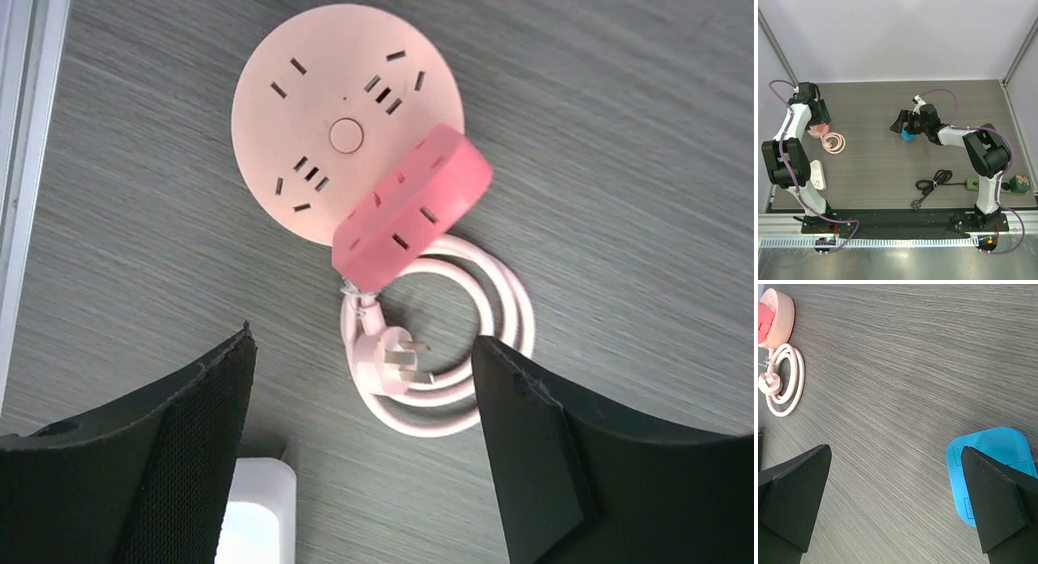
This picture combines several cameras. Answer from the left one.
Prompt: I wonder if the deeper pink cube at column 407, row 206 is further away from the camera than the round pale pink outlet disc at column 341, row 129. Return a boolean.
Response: False

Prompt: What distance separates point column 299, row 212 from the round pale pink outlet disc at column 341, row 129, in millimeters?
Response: The distance is about 41 mm.

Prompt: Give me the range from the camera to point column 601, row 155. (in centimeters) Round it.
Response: Its depth is about 22 cm.

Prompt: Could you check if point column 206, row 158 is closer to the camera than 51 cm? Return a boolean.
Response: True

